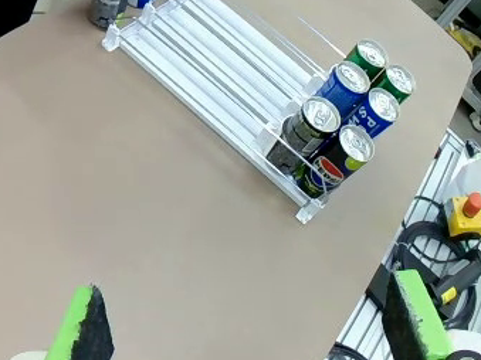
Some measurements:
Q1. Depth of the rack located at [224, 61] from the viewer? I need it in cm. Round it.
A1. 77 centimetres

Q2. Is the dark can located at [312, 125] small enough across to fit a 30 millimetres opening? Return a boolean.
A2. false

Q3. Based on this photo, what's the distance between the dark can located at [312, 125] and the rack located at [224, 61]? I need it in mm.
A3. 221 millimetres

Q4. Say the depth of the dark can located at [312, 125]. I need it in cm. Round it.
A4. 60 centimetres

